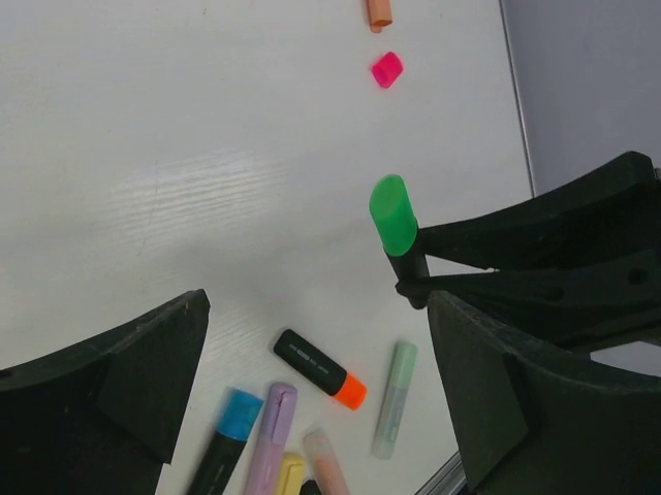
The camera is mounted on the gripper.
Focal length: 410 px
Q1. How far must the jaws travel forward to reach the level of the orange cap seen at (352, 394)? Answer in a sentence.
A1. The forward distance from the fingertips along the gripper's pointing direction to the orange cap seen at (352, 394) is 52 millimetres.

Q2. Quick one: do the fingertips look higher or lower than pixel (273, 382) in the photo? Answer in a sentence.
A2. The fingertips are higher in the photo.

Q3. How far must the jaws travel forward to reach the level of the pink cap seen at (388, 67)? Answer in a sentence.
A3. The forward distance from the fingertips along the gripper's pointing direction to the pink cap seen at (388, 67) is 324 millimetres.

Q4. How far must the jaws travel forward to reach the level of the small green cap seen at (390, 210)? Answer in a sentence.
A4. The forward distance from the fingertips along the gripper's pointing direction to the small green cap seen at (390, 210) is 49 millimetres.

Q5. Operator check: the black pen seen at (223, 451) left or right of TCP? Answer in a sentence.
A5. With the gripper as reference, the black pen seen at (223, 451) sits to the left.

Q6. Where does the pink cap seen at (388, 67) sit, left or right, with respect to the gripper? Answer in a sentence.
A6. Relative to my fingers, the pink cap seen at (388, 67) is on my right.

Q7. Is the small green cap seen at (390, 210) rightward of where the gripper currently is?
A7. Yes

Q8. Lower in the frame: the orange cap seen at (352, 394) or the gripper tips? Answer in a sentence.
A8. In the frame, the orange cap seen at (352, 394) appears lower than the gripper tips.

